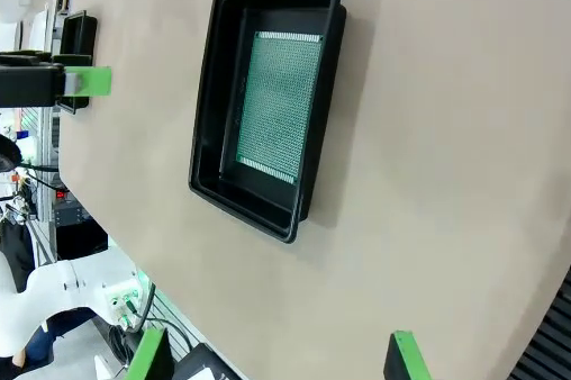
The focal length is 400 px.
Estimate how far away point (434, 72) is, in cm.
22.4
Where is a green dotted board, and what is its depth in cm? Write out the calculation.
Pixel: (284, 59)
Opposite edges: (266, 174), (289, 33)
Span in pixels = sqrt((289 - 266)^2 + (174 - 33)^2) = 143 px
Physical span: about 12.1 cm
Depth = focal length * physical span / span in pixels = 400 * 12.1 / 143 = 33.8 cm
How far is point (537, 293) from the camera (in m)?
0.197
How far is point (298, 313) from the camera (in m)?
0.343
